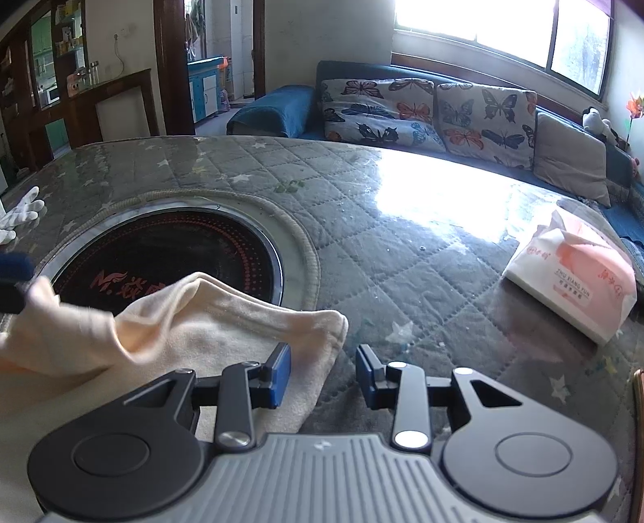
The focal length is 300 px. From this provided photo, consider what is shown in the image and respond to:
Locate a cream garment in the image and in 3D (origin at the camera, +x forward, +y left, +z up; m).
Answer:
(224,322), at (0.171, 0.058, -0.036)

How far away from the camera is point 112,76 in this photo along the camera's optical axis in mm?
1685

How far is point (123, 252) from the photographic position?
0.24 metres

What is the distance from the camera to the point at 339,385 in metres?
0.15

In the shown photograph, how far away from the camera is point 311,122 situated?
1.45 m

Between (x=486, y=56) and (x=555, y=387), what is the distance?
101.84 inches

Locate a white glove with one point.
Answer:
[22, 211]

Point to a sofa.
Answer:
(346, 70)

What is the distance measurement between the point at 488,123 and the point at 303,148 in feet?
4.80

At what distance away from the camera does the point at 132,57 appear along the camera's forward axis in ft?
5.23

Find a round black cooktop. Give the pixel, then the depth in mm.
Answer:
(168, 257), 239 mm

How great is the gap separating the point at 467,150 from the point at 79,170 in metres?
1.62

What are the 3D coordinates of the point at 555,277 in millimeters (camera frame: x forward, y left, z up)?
(190, -189, -10)

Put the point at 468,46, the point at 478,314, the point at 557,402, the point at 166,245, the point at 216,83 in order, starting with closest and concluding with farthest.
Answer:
the point at 557,402 < the point at 478,314 < the point at 166,245 < the point at 468,46 < the point at 216,83

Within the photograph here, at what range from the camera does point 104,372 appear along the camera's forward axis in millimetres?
124

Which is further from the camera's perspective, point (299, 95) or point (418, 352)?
point (299, 95)

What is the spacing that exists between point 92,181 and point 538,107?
222.2 centimetres

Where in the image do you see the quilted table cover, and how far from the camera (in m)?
(404,240), 0.262 m

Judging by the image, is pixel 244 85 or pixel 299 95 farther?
pixel 244 85

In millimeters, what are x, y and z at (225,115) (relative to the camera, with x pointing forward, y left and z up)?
(3041, 1091, 1679)

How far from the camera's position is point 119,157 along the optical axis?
43.3 centimetres

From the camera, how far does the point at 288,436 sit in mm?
55
